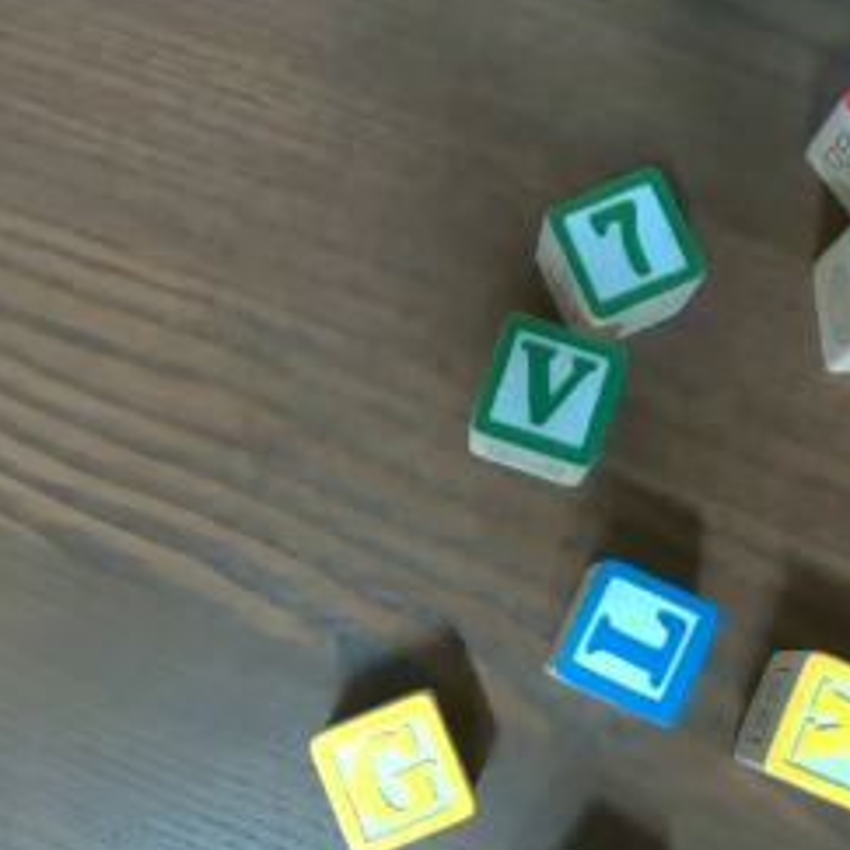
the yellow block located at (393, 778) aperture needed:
30 mm.
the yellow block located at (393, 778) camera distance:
259 mm.
